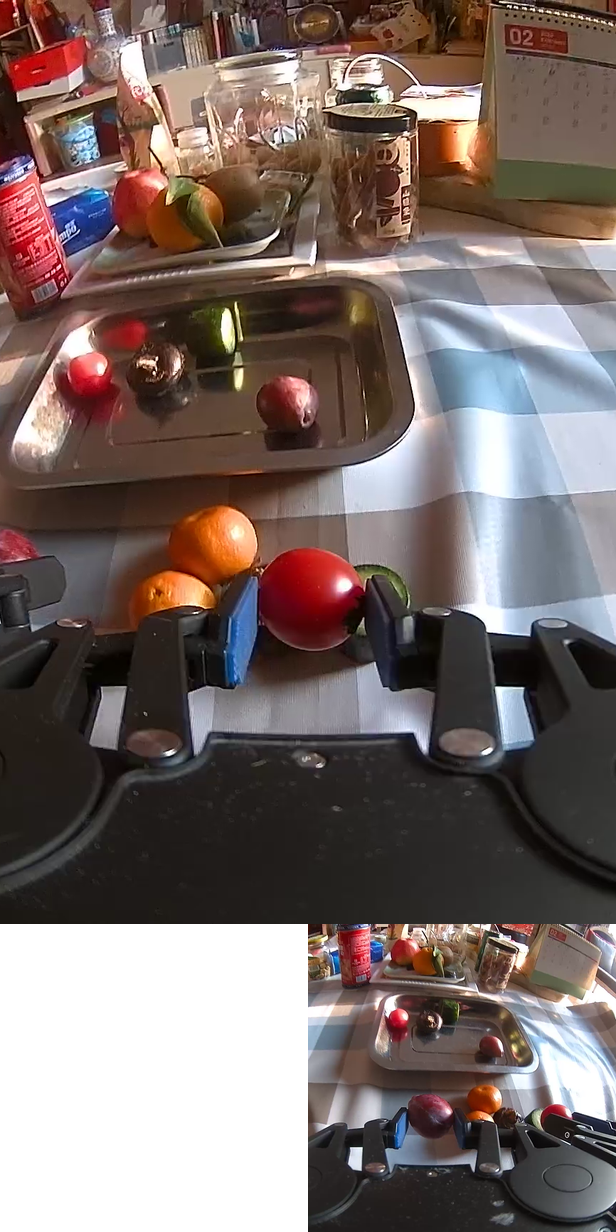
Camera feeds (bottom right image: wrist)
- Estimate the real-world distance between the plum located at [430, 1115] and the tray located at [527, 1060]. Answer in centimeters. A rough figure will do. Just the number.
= 21
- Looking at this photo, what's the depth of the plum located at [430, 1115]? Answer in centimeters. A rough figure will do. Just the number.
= 13
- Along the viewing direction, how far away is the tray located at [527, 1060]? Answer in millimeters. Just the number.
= 278
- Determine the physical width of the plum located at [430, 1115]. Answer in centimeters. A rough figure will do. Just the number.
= 3
